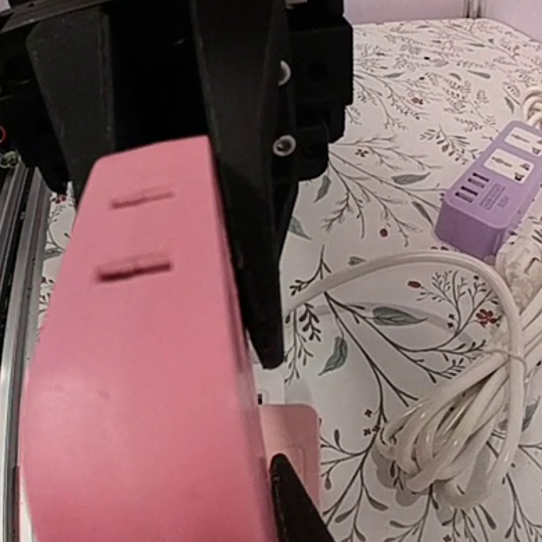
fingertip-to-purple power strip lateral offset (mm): right 180
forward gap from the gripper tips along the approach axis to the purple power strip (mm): 200
